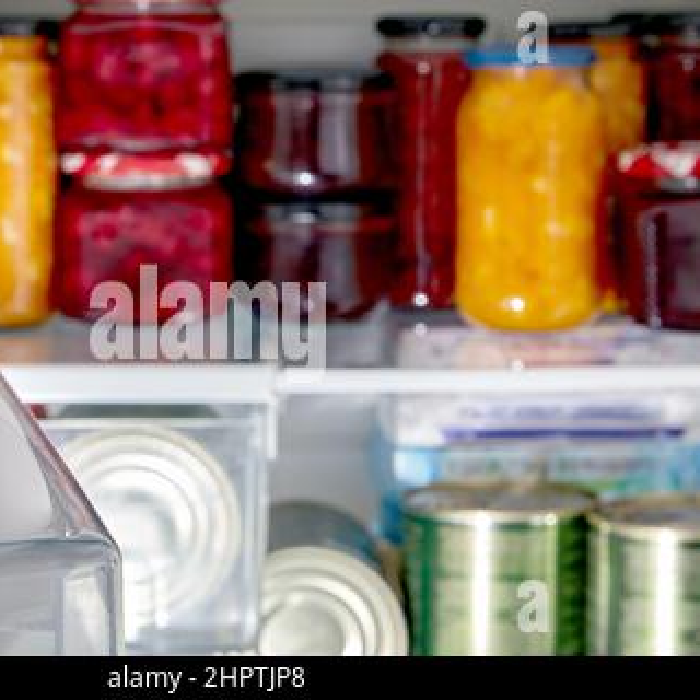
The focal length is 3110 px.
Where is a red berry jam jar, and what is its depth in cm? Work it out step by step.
Location: (427, 149)
Opposite edges: (425, 307), (429, 18)
Size in pixels = √((429 − 425)² + (307 − 18)²) = 289 px
Real size ≈ 13.7 cm
Distance = focal length × real size ÷ size in pixels = 3110 × 13.7 ÷ 289 = 147.4 cm
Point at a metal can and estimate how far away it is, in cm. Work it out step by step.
Location: (162, 519)
Opposite edges: (125, 427), (197, 613)
Size in pixels = √((197 − 125)² + (613 − 427)²) = 199 px
Real size ≈ 8.9 cm
Distance = focal length × real size ÷ size in pixels = 3110 × 8.9 ÷ 199 = 139.1 cm
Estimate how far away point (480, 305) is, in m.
1.444
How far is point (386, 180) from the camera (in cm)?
144.6
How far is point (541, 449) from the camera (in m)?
1.481
